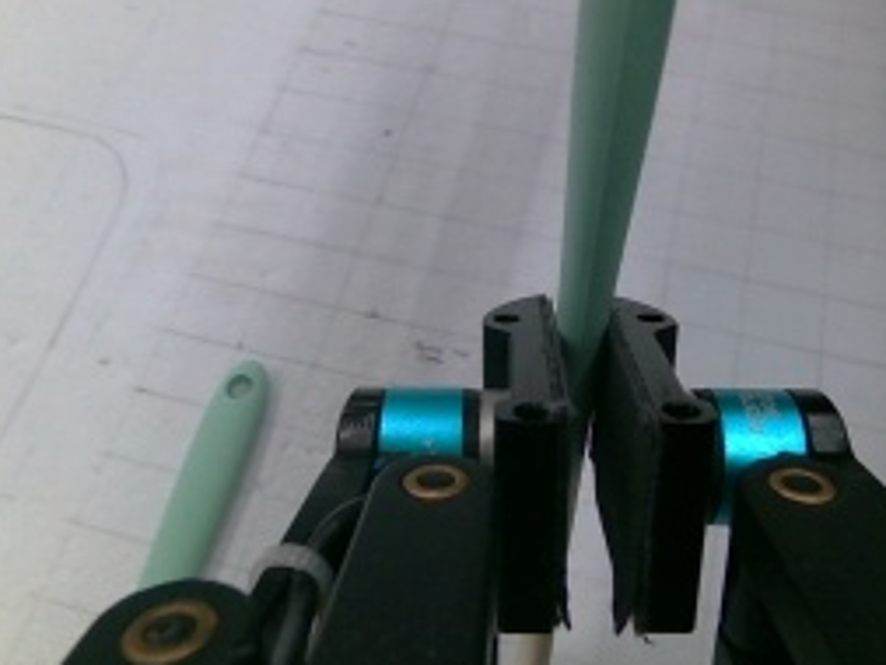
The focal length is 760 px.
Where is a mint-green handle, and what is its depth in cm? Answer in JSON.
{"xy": [215, 460], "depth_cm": 20.3}
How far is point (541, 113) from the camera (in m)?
0.261
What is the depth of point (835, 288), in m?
0.230
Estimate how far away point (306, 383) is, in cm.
21.8
